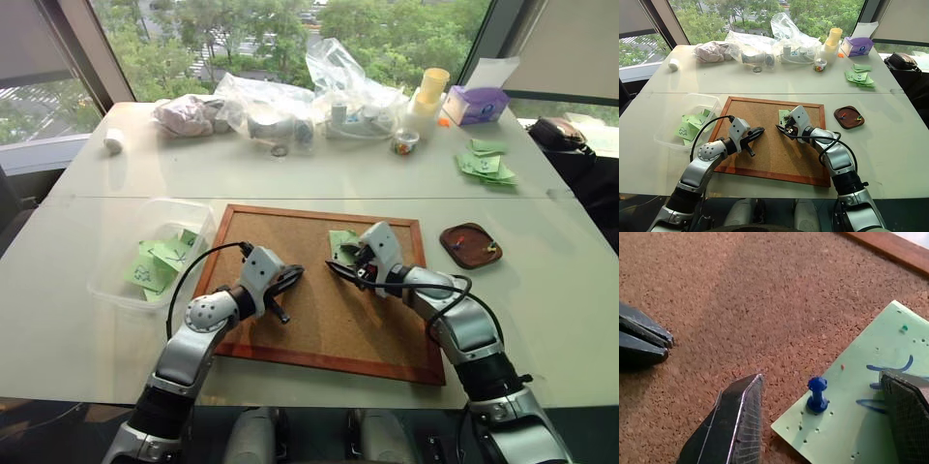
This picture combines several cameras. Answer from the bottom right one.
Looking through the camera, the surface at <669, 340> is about 13 centimeters away.
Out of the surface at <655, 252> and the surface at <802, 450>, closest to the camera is the surface at <802, 450>.
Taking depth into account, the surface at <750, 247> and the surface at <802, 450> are 14 centimeters apart.
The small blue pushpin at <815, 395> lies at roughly 10 centimeters from the camera.
